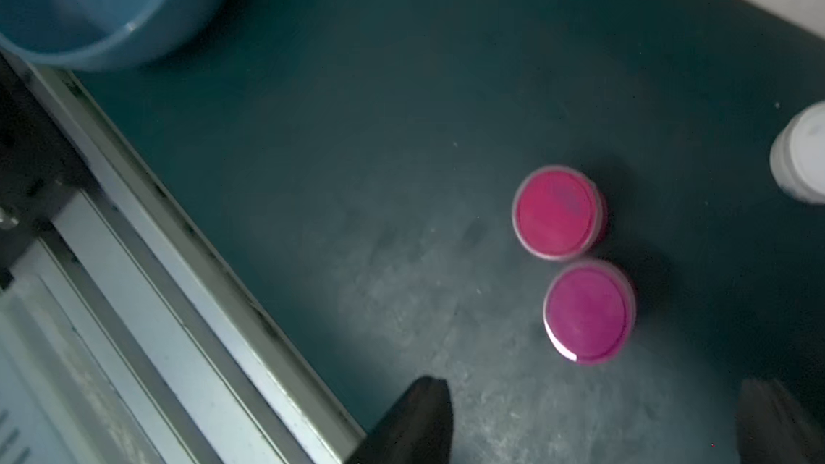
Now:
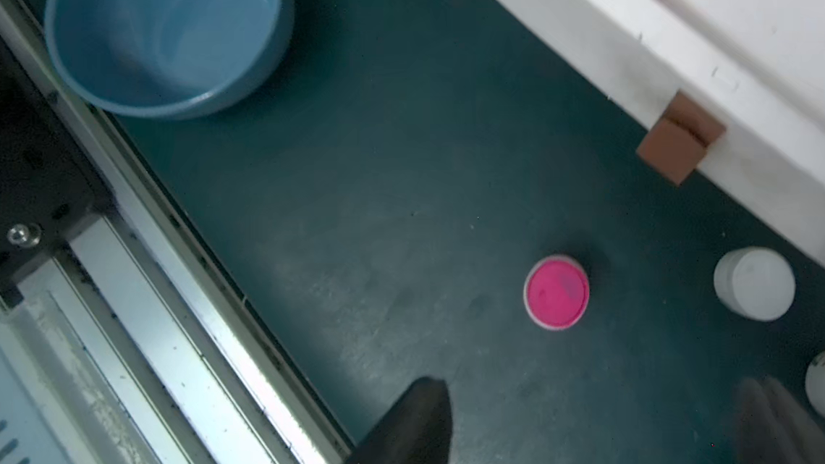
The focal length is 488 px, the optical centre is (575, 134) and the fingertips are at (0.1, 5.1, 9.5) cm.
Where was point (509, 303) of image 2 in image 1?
[506, 230]
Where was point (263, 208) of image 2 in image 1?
[232, 161]
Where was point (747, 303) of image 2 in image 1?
[817, 180]
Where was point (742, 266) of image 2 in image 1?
[803, 130]
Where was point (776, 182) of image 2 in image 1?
out of view
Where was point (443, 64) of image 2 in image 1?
out of view
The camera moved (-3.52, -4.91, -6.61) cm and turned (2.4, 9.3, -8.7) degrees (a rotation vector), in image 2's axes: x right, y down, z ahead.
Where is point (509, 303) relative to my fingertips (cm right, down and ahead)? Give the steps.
Same point in image 1: (506, 230)
Lens distortion: small
Without the rotation = (506, 230) rotated by (-2.4, -9.3, 8.7) degrees = (406, 237)
Parallax in x = 406 - 509 = -103 px
Pixels from centre = 406 - 575 = -169 px
Depth = (focal length × move right - pixels from centre × move ahead) / parallax = (488 × (-3.52) - (-169) × (-6.61)) / (-103) = (-1717.76 - 1117.09) / (-103) = -2834.85 / (-103) = 27.5 cm
Right of the camera ≈ -3.8 cm
Down from the camera ≈ 8.9 cm
From the fingertips = (right, down, depth) - fingertips = (-3.8, 8.9, 27.5) - (0.1, 5.1, 9.5) = (-3.9, 3.8, 18.0) cm
Would closing now pinch that exact spot? no
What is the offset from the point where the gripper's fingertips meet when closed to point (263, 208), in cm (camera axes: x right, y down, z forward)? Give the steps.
Same point in image 1: (232, 161)
Lens distortion: small
Without the rotation = (232, 161) rotated by (-2.4, -9.3, 8.7) degrees = (95, 120)
Parallax in x = 95 - 263 = -168 px
Pixels from centre = 95 - 575 = -480 px
Depth = (focal length × move right - pixels from centre × move ahead) / parallax = (488 × (-3.52) - (-480) × (-6.61)) / (-168) = (-1717.76 - 3172.8) / (-168) = -4890.56 / (-168) = 29.1 cm
Right of the camera ≈ -18.7 cm
Down from the camera ≈ 4.1 cm
From the fingertips = (right, down, depth) - fingertips = (-18.7, 4.1, 29.1) - (0.1, 5.1, 9.5) = (-18.8, -1.0, 19.6) cm
Would closing now pinch that exact spot? no
